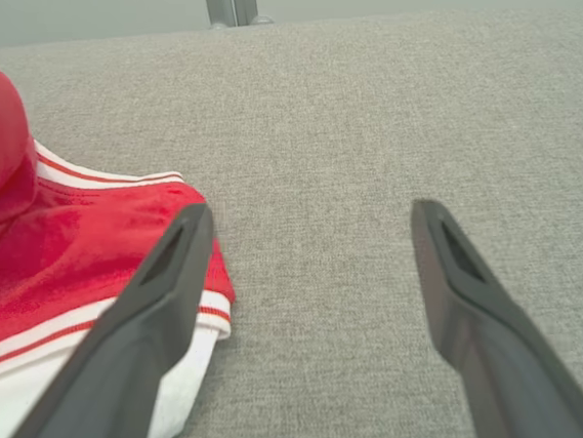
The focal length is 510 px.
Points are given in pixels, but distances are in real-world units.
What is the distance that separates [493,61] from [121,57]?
26.0 centimetres

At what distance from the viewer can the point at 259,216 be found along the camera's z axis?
23.1 cm

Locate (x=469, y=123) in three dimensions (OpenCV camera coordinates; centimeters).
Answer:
(9.8, -5.2, 27.2)

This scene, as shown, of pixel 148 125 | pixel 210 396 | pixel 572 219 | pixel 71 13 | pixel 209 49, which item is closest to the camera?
pixel 210 396

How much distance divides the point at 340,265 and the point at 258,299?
0.036 meters

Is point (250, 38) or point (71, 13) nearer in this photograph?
point (250, 38)

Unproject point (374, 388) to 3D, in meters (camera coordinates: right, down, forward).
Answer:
(0.028, 0.057, 0.175)

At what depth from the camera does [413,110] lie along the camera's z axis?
28.3cm

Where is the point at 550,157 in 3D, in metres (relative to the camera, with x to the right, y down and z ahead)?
(0.129, -0.031, 0.249)

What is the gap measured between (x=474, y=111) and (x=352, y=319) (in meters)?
0.155

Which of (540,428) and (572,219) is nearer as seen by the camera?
(540,428)

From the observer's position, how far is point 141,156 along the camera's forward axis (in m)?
0.269

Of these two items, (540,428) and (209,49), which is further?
(209,49)

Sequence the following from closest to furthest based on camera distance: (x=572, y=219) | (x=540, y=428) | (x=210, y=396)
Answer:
(x=540, y=428), (x=210, y=396), (x=572, y=219)

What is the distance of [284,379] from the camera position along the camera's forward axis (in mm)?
179

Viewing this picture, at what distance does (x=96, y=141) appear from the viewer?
28.3 centimetres

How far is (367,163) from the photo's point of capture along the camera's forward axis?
0.253 meters

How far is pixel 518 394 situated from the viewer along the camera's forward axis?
0.070 m

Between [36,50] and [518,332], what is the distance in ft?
1.371

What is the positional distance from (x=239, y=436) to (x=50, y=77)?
0.290 meters

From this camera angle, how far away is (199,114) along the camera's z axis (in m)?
0.294

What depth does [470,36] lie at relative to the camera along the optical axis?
352 millimetres

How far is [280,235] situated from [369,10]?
0.610 m
